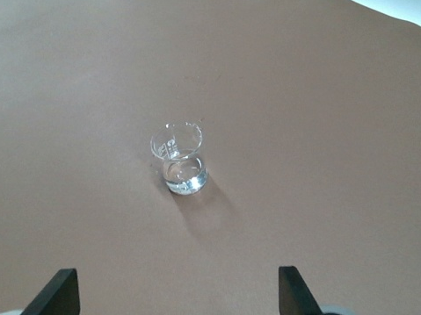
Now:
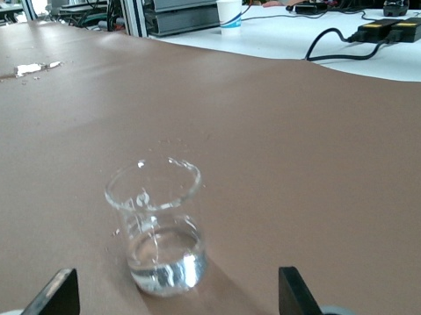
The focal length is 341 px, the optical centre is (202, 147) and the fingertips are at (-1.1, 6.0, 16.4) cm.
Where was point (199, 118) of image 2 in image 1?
[216, 54]
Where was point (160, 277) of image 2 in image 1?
[181, 186]
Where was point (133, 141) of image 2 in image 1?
[163, 76]
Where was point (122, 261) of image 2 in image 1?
[160, 174]
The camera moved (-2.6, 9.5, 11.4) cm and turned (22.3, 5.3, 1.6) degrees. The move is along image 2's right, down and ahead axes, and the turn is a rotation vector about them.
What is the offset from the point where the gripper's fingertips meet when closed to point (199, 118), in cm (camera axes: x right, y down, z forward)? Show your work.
In image 1: (216, 54)
Lens distortion: small
Without the rotation = (216, 54) rotated by (-22.3, -5.3, -1.6) degrees = (183, 189)
Shift in y = 189 - 118 = 71 px
Pixels from centre = 189 - 147 = 42 px
Depth = (focal length * move down - pixels from centre * move ahead) / shift = (341 * 9.5 - 42 * 11.4) / 71 = (3239.5 - 478.8) / 71 = 2760.7 / 71 = 38.9 cm
Right of the camera = (x - centre x) * depth / focal length = (199 - 202) * 38.9 / 341 = -0.3 cm
Down from the camera = (y - centre y) * depth / focal length = (118 - 147) * 38.9 / 341 = -3.3 cm
From the fingertips = (right, down, depth) - fingertips = (-0.3, -3.3, 38.9) - (-1.1, 6.0, 16.4) = (0.8, -9.3, 22.5) cm
Between the fingers? no
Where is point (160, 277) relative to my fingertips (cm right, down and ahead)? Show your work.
In image 1: (181, 186)
Lens distortion: small
Without the rotation = (181, 186) rotated by (-22.3, -5.3, -1.6) degrees = (147, 337)
Shift in y = 337 - 277 = 60 px
Pixels from centre = 337 - 147 = 190 px
Depth = (focal length * move down - pixels from centre * move ahead) / shift = (341 * 9.5 - 190 * 11.4) / 60 = (3239.5 - 2166) / 60 = 1073.5 / 60 = 17.9 cm
Right of the camera = (x - centre x) * depth / focal length = (160 - 202) * 17.9 / 341 = -2.2 cm
Down from the camera = (y - centre y) * depth / focal length = (277 - 147) * 17.9 / 341 = 6.8 cm
From the fingertips = (right, down, depth) - fingertips = (-2.2, 6.8, 17.9) - (-1.1, 6.0, 16.4) = (-1.1, 0.8, 1.5) cm
Between the fingers? maybe
